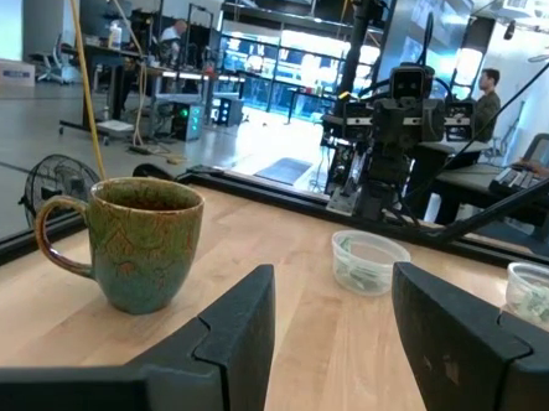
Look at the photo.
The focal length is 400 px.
1. If I'm looking through this camera, how far away is pixel (509, 355)? Tell me briefly.
2 in from the camera.
2. Give me the range from the camera to pixel (444, 363). Tell me briefly.
Somewhere near 3 in.
3. Camera distance of pixel (480, 192)? Tell me briefly.
44 in from the camera.
4. What is the distance between pixel (509, 355) and pixel (395, 172), measured point to point? Tell me briefly.
27 in
